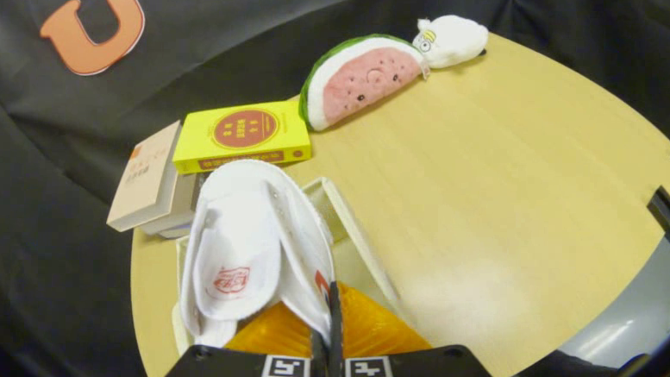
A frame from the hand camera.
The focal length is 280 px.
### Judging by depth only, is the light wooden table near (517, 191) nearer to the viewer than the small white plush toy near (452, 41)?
yes

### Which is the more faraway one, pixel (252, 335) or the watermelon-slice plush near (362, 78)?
the watermelon-slice plush near (362, 78)

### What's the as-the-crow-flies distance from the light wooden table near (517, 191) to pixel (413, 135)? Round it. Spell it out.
twenty-three centimetres

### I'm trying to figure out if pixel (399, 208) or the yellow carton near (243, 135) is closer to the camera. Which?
pixel (399, 208)

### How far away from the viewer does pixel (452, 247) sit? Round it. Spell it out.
thirty-four centimetres

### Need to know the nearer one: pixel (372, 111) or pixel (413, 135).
pixel (413, 135)

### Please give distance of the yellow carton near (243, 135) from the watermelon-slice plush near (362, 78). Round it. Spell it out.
twenty-six centimetres

